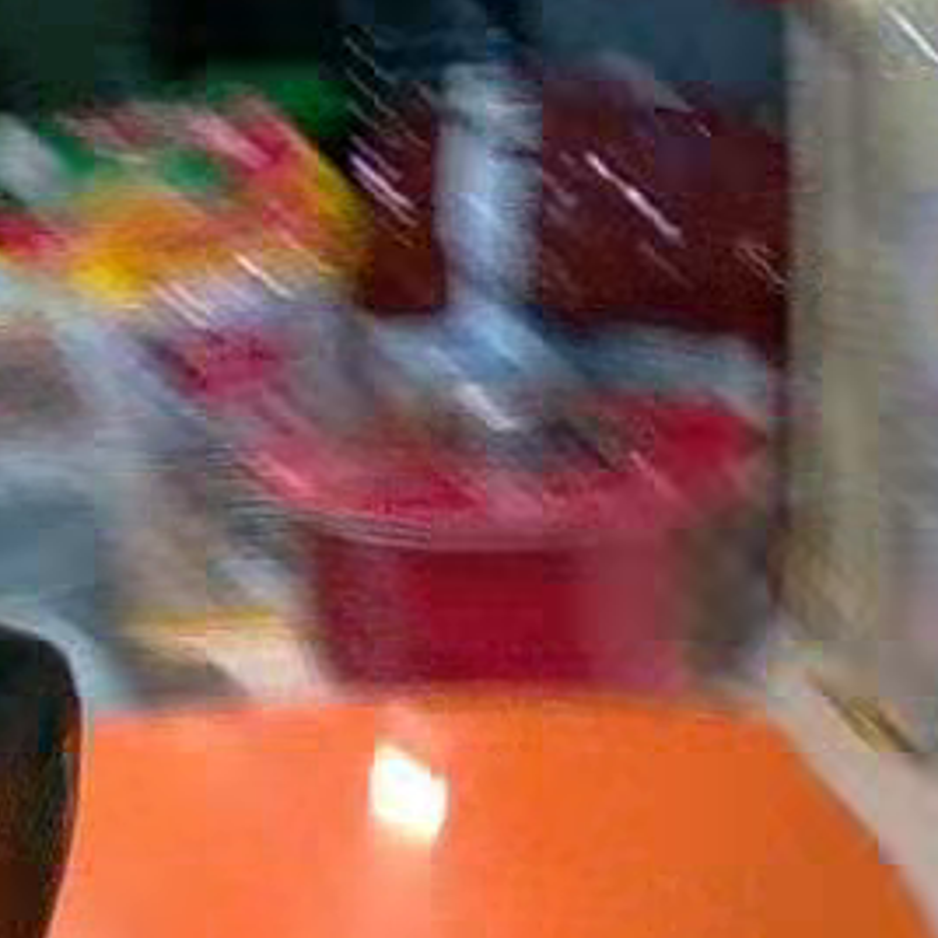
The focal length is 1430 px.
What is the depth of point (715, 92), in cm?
43.2
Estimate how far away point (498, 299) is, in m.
0.410
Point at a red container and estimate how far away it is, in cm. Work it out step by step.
Position in the image: (467, 565)
Edge pixels: (302, 544), (694, 544)
Size in the image = 694 - 302 = 392 px
True size ≈ 9.5 cm
Distance from the camera = focal length * true size / size in the image = 1430 * 9.5 / 392 = 34.7 cm
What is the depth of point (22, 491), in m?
0.374
